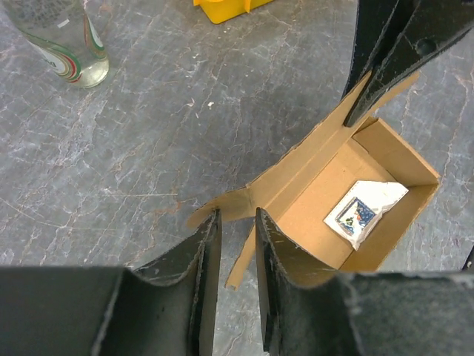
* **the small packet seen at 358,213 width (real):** 1.8 inches
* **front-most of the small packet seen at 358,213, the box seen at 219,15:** the small packet
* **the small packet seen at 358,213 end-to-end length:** 3.3 inches
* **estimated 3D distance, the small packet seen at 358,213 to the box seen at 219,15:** 12.3 inches
